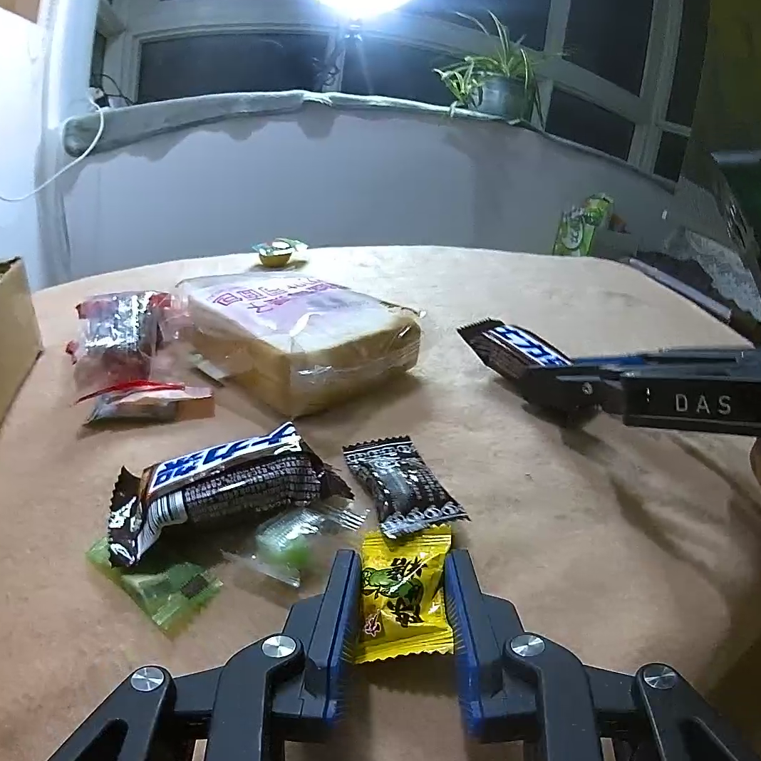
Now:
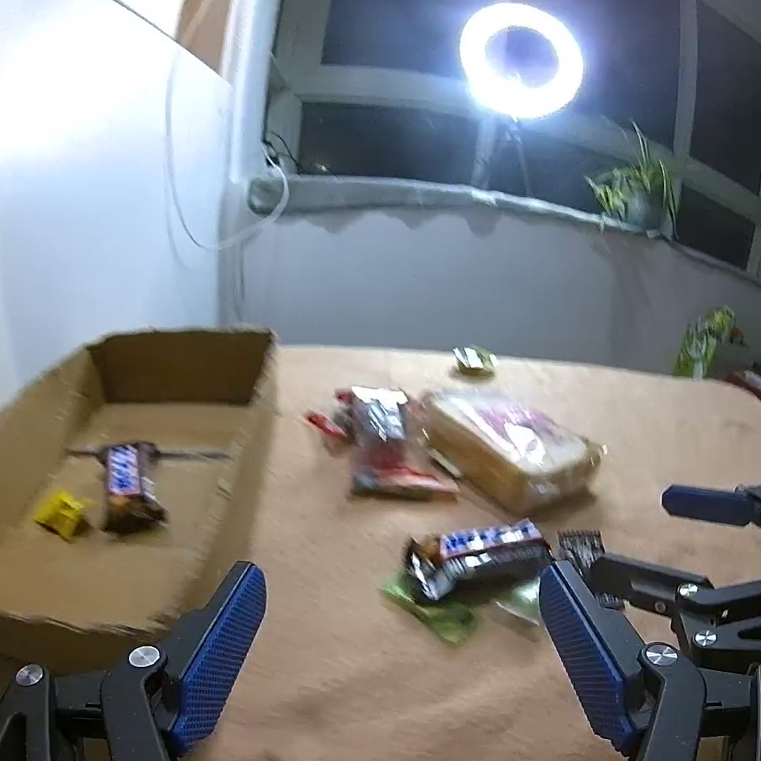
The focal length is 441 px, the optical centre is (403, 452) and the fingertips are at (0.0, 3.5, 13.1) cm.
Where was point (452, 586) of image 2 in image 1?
[154, 538]
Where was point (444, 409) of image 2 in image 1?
[197, 296]
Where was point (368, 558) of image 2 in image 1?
[80, 514]
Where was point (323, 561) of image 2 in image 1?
[32, 526]
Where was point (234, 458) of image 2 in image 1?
out of view
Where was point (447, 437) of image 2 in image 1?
[207, 334]
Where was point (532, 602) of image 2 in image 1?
[288, 553]
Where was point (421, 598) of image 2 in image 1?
[120, 562]
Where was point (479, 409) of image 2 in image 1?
[246, 289]
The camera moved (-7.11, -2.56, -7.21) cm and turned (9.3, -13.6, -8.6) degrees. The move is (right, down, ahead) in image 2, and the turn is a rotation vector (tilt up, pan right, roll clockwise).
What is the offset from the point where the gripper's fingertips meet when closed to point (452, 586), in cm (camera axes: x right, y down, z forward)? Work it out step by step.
Same point in image 1: (154, 538)
Lens distortion: too large to triangulate
Depth by eye ~ 19.8 cm
Right of the camera ~ 2.3 cm
Down from the camera ~ 6.3 cm
Offset = (right, down, depth) - fingertips = (2.3, 6.3, 19.8) - (0.0, 3.5, 13.1) = (2.3, 2.8, 6.7) cm
Is that point where the fingertips would close? no
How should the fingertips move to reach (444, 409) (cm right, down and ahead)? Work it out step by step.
Same point in image 1: (197, 296)
Lens distortion: too large to triangulate
Depth by eye ~ 29.4 cm
Right of the camera = (x - centre x) * depth / focal length = (444 - 403) * 29.4 / 441 = 2.7 cm
Down from the camera = (y - centre y) * depth / focal length = (409 - 452) * 29.4 / 441 = -2.9 cm
Offset = (right, down, depth) - fingertips = (2.7, -2.9, 29.4) - (0.0, 3.5, 13.1) = (2.7, -6.4, 16.3) cm
Is that point where the fingertips would close? no
